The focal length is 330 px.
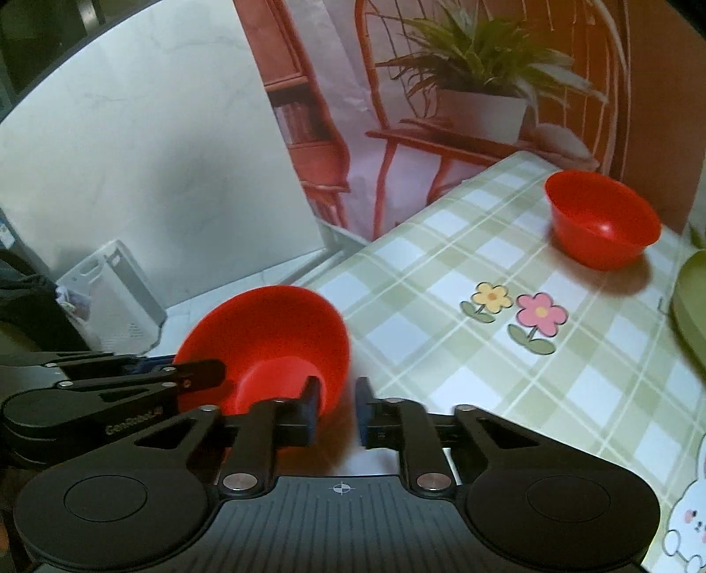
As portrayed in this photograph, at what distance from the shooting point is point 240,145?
846 mm

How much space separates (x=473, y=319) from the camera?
0.739 ft

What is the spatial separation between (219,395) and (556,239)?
30.8cm

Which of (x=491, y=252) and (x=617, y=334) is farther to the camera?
(x=491, y=252)

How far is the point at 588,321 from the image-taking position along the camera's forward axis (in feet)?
0.638

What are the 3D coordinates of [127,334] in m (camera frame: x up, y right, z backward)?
(-0.096, -0.728, -0.968)

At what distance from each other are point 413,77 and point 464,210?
11.13 inches

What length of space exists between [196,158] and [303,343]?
88.7 centimetres

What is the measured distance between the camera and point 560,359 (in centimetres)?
18.5

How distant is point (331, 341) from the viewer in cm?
17.8

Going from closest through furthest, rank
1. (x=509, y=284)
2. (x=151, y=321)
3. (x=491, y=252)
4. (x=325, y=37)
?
(x=509, y=284), (x=491, y=252), (x=325, y=37), (x=151, y=321)

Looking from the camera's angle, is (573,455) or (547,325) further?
(547,325)

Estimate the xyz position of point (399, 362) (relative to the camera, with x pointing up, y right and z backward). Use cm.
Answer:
(-3.8, 4.2, -22.0)

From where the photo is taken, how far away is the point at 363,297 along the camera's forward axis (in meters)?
0.265

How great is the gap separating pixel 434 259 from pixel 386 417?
0.204m

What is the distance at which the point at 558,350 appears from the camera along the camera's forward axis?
0.622ft

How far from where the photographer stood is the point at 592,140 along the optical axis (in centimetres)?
28.8
